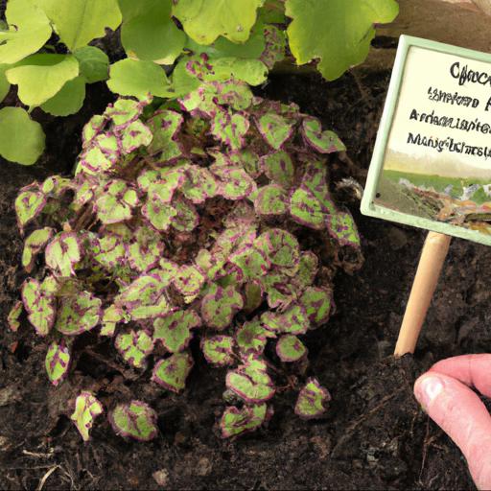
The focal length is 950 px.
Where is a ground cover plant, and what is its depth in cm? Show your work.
Position in the image: (190, 251)
Opposite edges: (58, 384), (316, 119)
Apparent size = √((316 - 58)² + (384 - 119)²) = 370 px
True size ≈ 21.8 cm
Distance = focal length × true size / apparent size = 950 × 21.8 / 370 = 56.0 cm
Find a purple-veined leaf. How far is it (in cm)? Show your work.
Position in the image: (145, 296)
Opposite edges: (122, 309), (169, 283)
Apparent size = √((169 - 122)² + (309 - 283)²) = 54 px
True size ≈ 3.1 cm
Distance = focal length × true size / apparent size = 950 × 3.1 / 54 = 54.5 cm
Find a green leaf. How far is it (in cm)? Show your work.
Position in the image: (42, 77)
Opposite edges: (12, 83), (78, 62)
Apparent size = √((78 - 12)² + (83 - 62)²) = 69 px
True size ≈ 4.0 cm
Distance = focal length × true size / apparent size = 950 × 4.0 / 69 = 55.1 cm
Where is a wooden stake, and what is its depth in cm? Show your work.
Position in the image: (422, 291)
Opposite edges: (401, 356), (440, 234)
Apparent size = √((440 - 401)² + (356 - 234)²) = 128 px
True size ≈ 7.1 cm
Distance = focal length × true size / apparent size = 950 × 7.1 / 128 = 52.7 cm
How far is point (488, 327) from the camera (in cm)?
59.6
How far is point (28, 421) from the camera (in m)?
0.574
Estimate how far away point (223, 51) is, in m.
0.586
